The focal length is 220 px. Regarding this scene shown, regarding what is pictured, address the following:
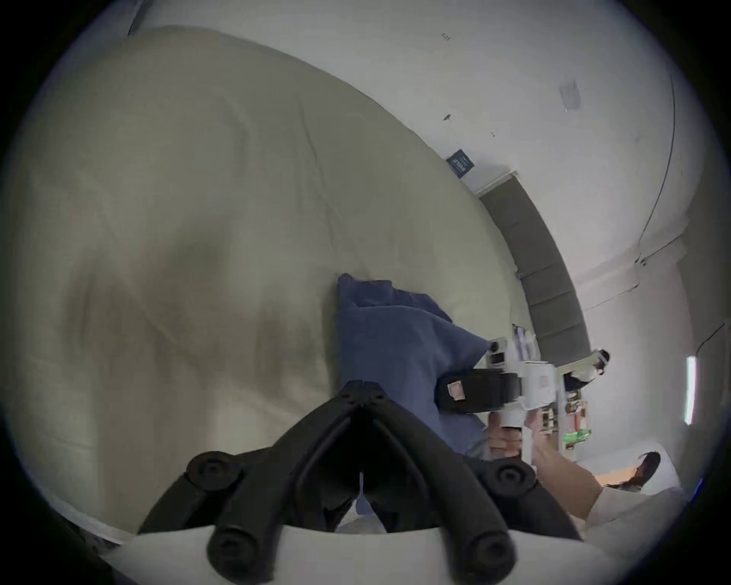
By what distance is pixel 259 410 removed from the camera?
11.6cm

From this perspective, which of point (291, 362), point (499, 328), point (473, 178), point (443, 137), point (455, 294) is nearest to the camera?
point (291, 362)

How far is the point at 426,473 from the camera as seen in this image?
0.047m

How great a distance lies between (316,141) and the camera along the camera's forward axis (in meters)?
0.257

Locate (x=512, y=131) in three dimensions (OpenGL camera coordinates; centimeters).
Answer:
(84.2, 93.2, -81.5)

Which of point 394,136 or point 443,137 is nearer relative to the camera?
point 394,136

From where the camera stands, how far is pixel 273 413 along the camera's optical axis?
122 millimetres

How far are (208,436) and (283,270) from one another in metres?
0.132

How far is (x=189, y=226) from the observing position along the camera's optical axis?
0.119 metres

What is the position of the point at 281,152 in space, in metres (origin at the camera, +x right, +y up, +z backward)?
(-0.097, 0.162, -0.203)

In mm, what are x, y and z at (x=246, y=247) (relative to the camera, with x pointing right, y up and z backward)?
(-92, 35, -147)

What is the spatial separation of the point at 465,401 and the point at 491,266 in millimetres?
606

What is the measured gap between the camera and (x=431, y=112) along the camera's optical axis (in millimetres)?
777

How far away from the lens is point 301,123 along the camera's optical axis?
0.252 meters

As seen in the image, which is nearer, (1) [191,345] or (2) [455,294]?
(1) [191,345]

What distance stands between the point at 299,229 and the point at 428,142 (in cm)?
113.8

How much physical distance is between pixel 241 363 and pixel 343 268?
125mm

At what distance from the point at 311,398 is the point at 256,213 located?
156 mm

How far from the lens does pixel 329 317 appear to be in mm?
178

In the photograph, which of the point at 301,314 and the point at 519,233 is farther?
the point at 519,233

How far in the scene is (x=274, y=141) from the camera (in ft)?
0.662

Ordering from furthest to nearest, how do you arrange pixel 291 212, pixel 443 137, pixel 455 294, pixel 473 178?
pixel 473 178
pixel 443 137
pixel 455 294
pixel 291 212

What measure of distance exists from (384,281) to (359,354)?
89mm
